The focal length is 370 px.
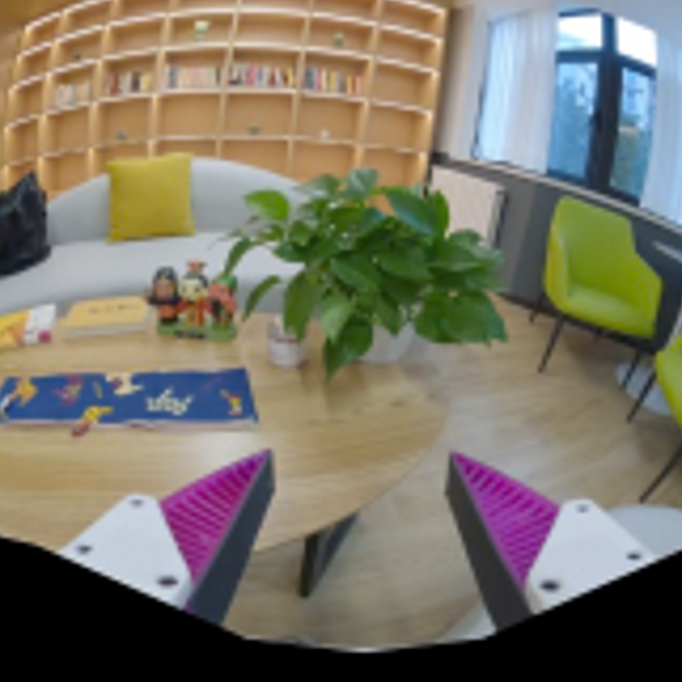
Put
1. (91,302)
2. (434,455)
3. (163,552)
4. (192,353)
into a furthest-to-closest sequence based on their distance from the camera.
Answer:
(434,455), (91,302), (192,353), (163,552)

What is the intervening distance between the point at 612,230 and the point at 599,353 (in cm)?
75.5

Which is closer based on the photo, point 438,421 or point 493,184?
point 438,421

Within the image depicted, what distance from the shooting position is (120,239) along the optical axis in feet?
4.325

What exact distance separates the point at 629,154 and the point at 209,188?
2.780m

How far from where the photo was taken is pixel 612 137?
1.881 m

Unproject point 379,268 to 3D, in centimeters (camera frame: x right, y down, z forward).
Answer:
(5.0, -9.5, 48.4)

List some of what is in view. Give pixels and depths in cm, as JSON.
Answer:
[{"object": "potted green plant", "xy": [366, 268], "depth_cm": 47.8}, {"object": "round wooden table", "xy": [146, 472], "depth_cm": 41.1}, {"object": "yellow cushion", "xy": [150, 201], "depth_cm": 133.4}, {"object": "blue patterned cloth", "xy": [124, 396], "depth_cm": 51.6}]

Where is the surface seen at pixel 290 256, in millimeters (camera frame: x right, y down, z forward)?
(-76, -124, 536)

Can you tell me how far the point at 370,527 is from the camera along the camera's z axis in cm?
87.5

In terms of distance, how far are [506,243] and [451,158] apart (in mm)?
986

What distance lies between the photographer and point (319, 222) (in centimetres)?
53.5

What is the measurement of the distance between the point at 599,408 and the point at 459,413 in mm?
744

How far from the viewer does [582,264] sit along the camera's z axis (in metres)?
1.702

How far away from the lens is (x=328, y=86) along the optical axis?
2.552 metres

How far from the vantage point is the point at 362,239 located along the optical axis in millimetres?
493

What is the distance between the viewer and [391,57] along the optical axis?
252.6 centimetres

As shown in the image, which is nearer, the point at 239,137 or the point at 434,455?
the point at 434,455
